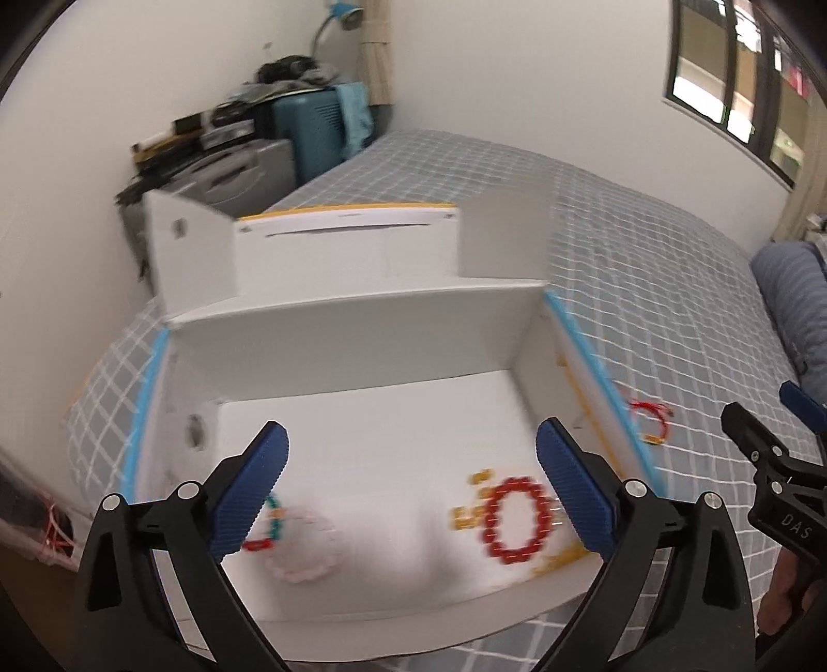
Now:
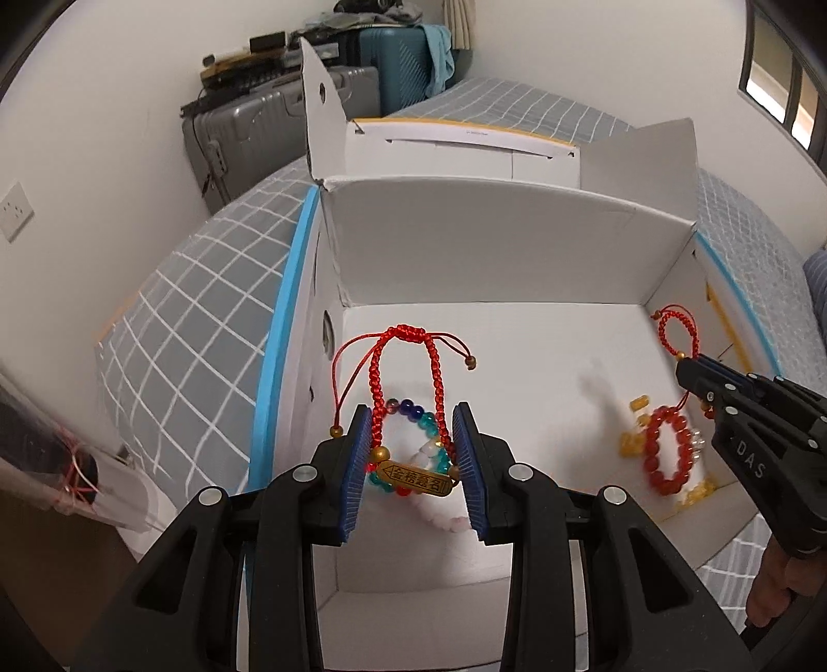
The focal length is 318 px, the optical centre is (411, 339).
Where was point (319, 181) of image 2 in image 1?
[166, 324]
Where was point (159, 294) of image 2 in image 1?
[100, 389]
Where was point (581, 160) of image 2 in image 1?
[461, 221]
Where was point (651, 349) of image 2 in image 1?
[512, 416]
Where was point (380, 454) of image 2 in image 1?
hidden
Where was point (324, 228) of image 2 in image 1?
[180, 356]
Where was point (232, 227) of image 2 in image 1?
[150, 327]
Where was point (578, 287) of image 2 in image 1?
[419, 369]
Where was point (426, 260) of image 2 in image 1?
[264, 368]
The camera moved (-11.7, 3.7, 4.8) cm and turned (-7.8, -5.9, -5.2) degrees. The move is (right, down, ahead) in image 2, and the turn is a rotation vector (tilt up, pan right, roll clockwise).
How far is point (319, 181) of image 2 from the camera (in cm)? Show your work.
Same point in image 1: (166, 324)
Lens distortion: too large to triangulate
Depth: about 16.9 cm
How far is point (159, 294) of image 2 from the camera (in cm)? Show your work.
Same point in image 1: (100, 389)
Lens distortion: too large to triangulate
Depth: about 27.0 cm
